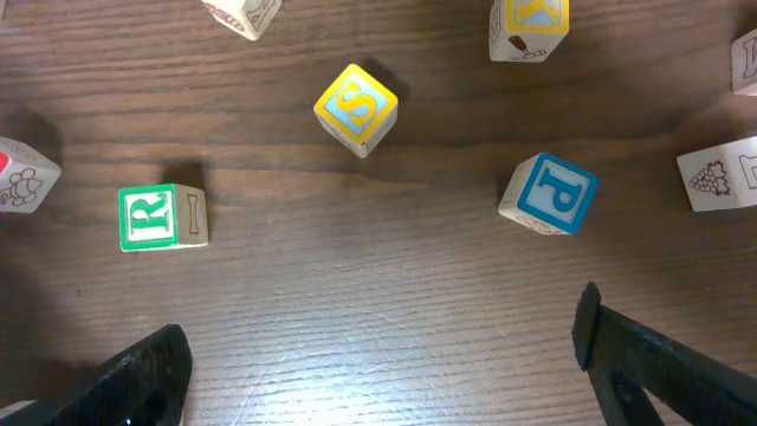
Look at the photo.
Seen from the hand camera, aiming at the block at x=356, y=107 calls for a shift up.
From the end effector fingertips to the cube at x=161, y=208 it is 13.6 cm.
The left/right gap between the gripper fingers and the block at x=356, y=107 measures 0.9 cm to the left.
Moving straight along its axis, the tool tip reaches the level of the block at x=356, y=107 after 11.3 cm.
